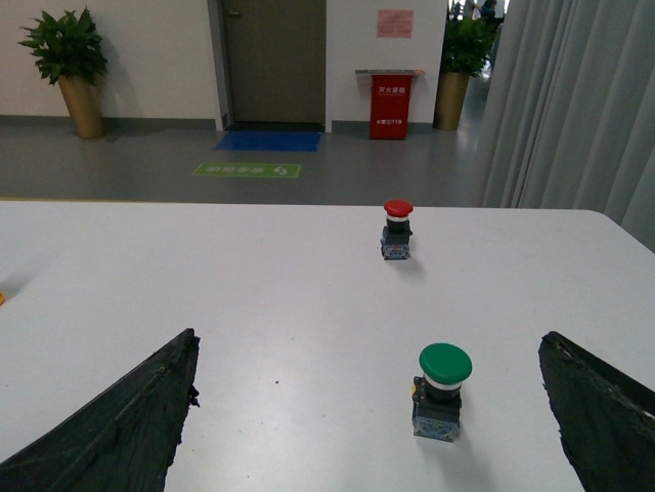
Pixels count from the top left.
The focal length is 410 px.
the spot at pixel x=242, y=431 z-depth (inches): 13.0
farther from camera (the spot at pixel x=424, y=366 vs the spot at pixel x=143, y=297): spot at pixel x=143, y=297
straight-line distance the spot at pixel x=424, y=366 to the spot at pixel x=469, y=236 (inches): 14.4
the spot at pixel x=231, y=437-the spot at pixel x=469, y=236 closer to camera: spot at pixel x=231, y=437
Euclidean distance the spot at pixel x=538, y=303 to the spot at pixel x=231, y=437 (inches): 14.5
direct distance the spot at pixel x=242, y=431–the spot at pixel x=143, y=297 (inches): 9.3
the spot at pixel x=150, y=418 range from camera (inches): 3.0
